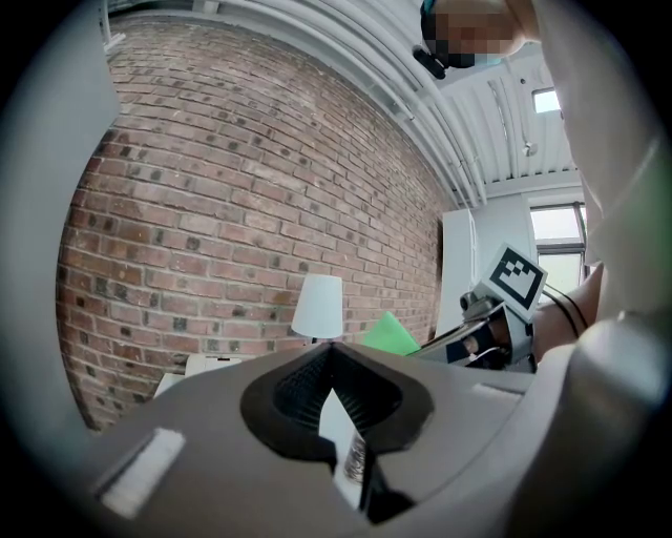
<question>What's the depth to the spot at (463, 297)?</question>
<answer>6.8 in.</answer>
<question>Is the spot at (259, 290) farther from the camera than the spot at (255, 377), or is it the other way around?</question>
<answer>The spot at (259, 290).</answer>
<question>Find the distance between the spot at (251, 333) and the camera.</question>
<answer>18.0 in.</answer>
<question>Roughly how much farther back than the spot at (253, 149) is the spot at (431, 172)?</question>
<answer>39.3 in.</answer>
<question>What distance is the spot at (289, 135) from the camera at?</question>
<answer>20.7 in.</answer>
<question>need distance the spot at (251, 333) to the spot at (431, 172)</question>
<answer>82.2 in.</answer>
